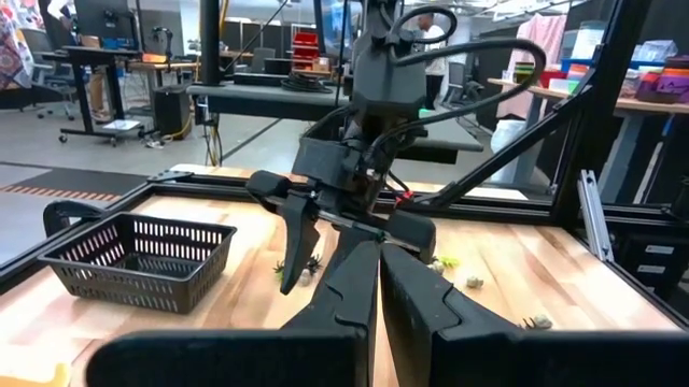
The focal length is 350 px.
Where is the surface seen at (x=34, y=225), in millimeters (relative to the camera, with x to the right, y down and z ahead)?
(-1861, 171, 2054)

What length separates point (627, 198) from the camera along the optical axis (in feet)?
6.85

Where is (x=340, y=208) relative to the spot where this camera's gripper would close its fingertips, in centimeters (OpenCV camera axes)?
(-1.6, -0.9, 20.5)

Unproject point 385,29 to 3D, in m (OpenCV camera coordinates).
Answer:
(0.032, -0.139, 0.288)

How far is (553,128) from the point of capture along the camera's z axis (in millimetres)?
544

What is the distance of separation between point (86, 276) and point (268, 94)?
0.68 m

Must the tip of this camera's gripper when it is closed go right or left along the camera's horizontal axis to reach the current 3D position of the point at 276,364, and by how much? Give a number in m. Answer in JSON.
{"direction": "left", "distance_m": 0.017}

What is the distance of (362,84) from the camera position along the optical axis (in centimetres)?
27.6

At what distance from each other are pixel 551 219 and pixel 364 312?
0.65m

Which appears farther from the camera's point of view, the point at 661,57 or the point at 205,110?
the point at 661,57

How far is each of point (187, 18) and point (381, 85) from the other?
5.33 m

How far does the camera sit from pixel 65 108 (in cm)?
449.2

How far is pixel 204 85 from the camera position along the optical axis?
0.95 m

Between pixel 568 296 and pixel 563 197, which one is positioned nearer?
pixel 568 296

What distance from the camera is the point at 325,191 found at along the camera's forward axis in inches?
12.32

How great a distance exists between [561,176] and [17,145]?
4.55 metres

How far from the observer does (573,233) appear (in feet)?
1.91

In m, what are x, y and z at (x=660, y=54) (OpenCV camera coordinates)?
(1.798, -0.819, 1.985)

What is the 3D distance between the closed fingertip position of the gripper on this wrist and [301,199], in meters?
0.22

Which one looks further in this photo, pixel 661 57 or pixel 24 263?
pixel 661 57

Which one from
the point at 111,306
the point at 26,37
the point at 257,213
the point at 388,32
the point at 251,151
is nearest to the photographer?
the point at 388,32

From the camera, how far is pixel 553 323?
37.2cm

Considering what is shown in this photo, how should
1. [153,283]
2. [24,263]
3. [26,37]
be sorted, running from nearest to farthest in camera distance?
[153,283] → [24,263] → [26,37]

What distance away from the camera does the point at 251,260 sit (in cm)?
44.4

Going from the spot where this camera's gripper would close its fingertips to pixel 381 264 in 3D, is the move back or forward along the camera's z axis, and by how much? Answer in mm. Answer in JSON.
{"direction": "back", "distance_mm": 19}

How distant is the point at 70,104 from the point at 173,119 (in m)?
2.04

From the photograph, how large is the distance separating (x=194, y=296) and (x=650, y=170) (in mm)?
2644
